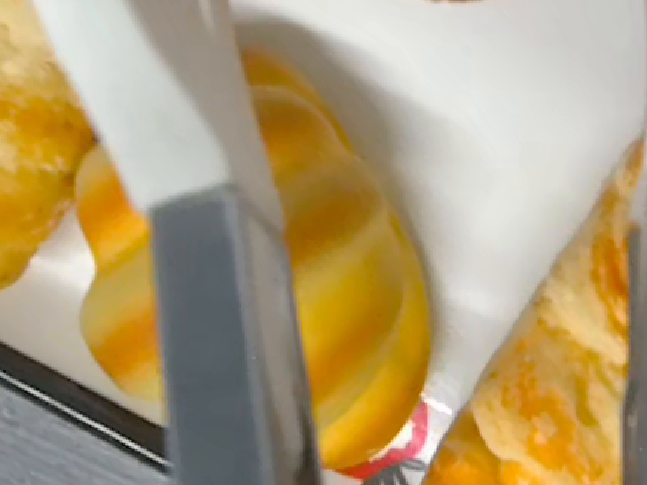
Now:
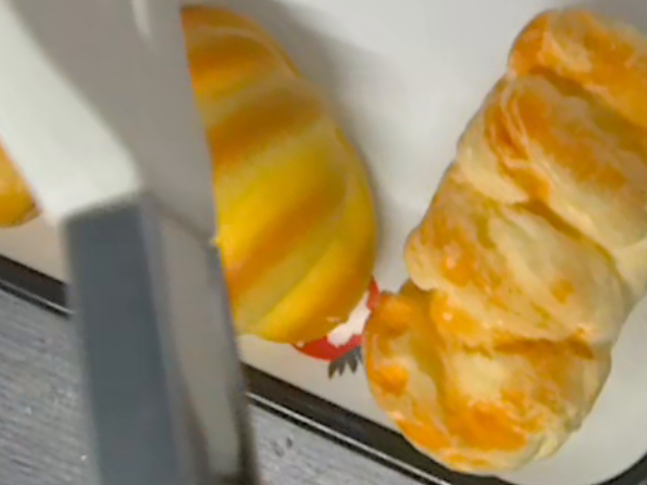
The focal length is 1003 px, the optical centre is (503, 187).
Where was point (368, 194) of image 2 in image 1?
[424, 293]
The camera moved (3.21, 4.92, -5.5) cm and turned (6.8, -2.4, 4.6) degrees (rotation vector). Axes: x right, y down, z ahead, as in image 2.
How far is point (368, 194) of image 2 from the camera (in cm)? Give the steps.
In image 1: (424, 293)
Lens distortion: small, but non-square pixels can throw off triangulation
Depth ≈ 27.7 cm
